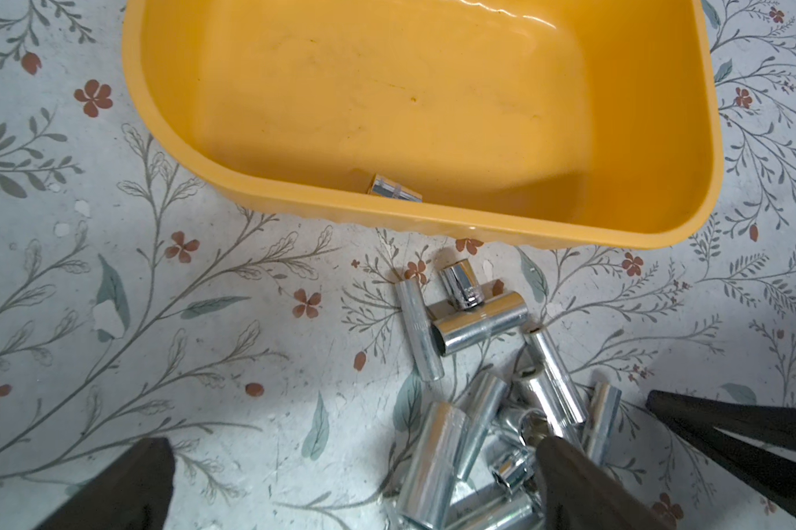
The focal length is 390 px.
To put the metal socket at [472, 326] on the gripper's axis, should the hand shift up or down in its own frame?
Down.
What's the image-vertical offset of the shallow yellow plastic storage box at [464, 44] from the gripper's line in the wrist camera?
Up by 8.0 centimetres.
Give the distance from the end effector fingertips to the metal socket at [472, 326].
10.4 centimetres.
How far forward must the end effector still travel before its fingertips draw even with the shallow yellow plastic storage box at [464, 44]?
18.5 centimetres.
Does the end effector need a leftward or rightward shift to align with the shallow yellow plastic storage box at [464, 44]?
Right.
